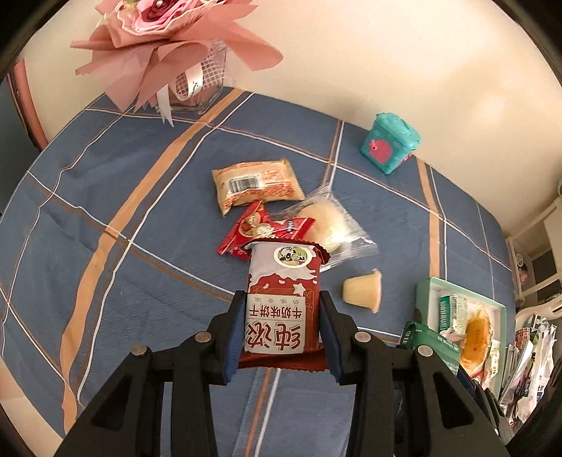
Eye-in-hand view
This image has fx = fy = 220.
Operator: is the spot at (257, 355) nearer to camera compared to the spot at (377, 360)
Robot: no
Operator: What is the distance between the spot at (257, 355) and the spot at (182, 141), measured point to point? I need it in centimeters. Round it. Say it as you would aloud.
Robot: thirty-one centimetres
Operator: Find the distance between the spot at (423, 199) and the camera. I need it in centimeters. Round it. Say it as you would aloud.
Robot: thirty-two centimetres
